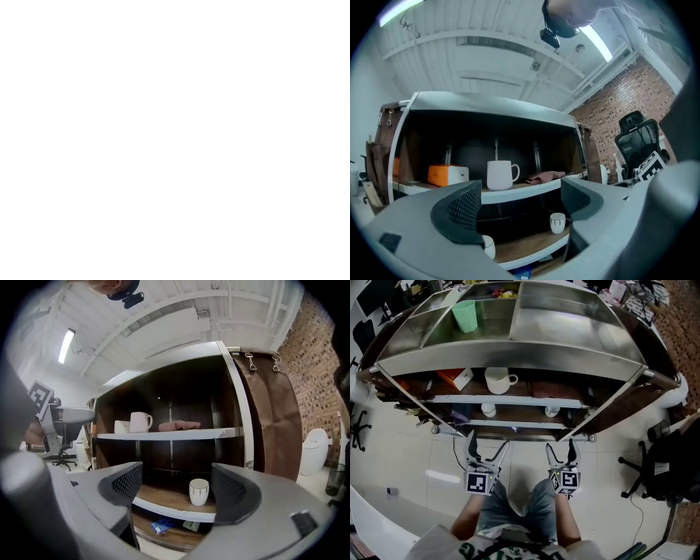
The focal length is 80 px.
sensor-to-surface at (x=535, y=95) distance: 255 cm
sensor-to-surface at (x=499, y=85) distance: 202 cm
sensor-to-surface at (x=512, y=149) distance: 69 cm
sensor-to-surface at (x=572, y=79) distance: 188 cm
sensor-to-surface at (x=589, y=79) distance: 162 cm
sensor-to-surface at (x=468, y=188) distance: 9 cm
